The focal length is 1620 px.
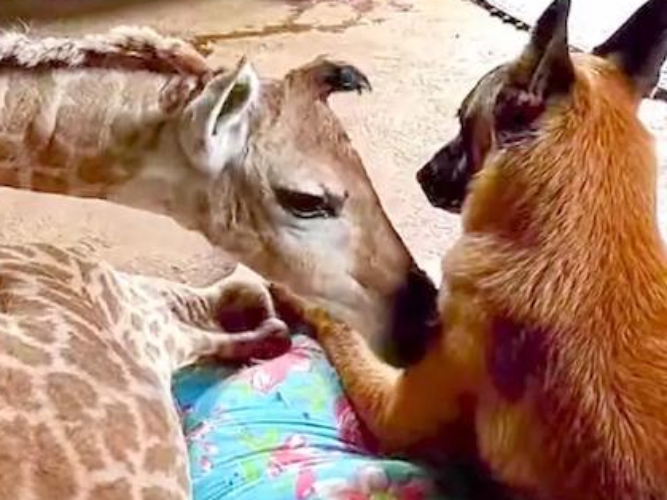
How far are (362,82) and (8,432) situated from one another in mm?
769

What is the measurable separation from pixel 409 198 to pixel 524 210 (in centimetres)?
107

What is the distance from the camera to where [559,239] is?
1908 mm

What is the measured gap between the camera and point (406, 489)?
79.6 inches

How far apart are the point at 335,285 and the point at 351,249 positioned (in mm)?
58

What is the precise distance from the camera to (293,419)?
2.23m

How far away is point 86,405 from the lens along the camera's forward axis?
179cm

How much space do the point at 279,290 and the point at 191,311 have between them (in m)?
0.15

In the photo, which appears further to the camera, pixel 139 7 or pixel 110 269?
pixel 139 7

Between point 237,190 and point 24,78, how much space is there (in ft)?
1.11

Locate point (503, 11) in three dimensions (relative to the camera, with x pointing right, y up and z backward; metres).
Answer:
(0.41, 0.57, -3.85)

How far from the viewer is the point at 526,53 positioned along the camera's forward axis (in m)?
1.98

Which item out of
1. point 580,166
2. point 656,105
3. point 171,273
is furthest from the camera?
point 656,105

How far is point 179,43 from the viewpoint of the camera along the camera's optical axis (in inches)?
88.8

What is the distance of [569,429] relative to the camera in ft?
5.89

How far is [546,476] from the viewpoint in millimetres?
1824

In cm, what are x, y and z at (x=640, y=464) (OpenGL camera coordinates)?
(33, -23, -173)

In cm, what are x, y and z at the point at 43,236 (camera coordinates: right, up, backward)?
(-53, 2, -293)

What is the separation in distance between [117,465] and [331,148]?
64 centimetres

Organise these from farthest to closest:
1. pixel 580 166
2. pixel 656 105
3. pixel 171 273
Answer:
pixel 656 105, pixel 171 273, pixel 580 166

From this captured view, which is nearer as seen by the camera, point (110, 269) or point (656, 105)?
point (110, 269)

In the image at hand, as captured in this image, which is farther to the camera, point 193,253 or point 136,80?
point 193,253

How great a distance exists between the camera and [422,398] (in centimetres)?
206
